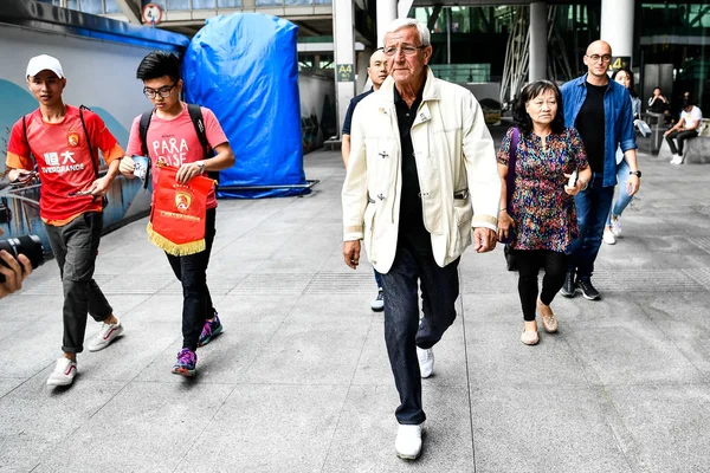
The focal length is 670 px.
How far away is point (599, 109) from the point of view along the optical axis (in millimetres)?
4801

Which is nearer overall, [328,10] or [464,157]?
[464,157]

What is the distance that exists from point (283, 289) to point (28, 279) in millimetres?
2601

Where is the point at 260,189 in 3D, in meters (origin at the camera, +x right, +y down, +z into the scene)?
(-1.58, -0.79, 11.27)

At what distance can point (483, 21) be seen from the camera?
46.2 meters

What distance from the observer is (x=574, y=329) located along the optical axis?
4508 mm

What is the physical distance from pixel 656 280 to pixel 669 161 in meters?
10.5

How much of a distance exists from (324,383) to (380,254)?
3.71 feet

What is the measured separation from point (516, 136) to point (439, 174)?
4.81ft

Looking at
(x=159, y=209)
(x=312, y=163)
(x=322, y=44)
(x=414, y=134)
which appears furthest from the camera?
(x=322, y=44)

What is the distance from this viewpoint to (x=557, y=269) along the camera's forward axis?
13.7 ft

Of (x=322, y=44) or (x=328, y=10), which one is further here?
(x=322, y=44)

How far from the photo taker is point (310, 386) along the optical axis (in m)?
3.77

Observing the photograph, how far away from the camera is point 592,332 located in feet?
14.5

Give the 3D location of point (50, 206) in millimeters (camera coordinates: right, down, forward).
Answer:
(-1869, -185, 4113)

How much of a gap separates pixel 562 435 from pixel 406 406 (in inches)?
29.5

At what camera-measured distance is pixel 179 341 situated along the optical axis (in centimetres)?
461

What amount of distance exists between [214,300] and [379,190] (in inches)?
116

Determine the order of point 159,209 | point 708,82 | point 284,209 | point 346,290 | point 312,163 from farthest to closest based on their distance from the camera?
1. point 708,82
2. point 312,163
3. point 284,209
4. point 346,290
5. point 159,209

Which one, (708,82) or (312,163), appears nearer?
(312,163)

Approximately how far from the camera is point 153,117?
3.97m

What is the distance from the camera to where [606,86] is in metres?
4.82

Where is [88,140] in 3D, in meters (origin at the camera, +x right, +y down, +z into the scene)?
(-1.65, -0.59, 4.14)
